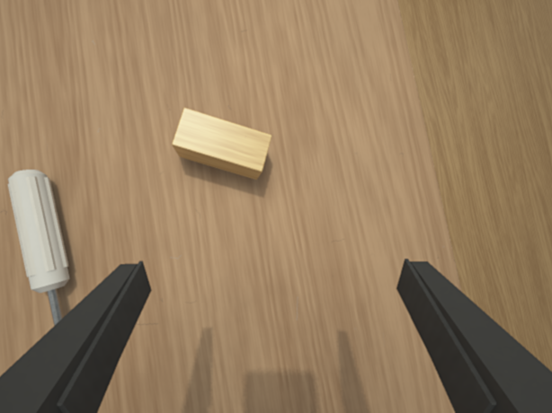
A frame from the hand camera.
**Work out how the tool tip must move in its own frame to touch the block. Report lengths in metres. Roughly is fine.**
Seen from the gripper's frame, the fingertips reach the block by moving 0.03 meters left, 0.01 meters up and 0.10 meters forward.

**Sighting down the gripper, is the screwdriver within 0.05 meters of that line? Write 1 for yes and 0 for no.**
0

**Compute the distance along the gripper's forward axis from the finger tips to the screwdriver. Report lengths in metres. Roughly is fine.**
The remaining forward travel before the fingers are even with the screwdriver is 0.06 meters.

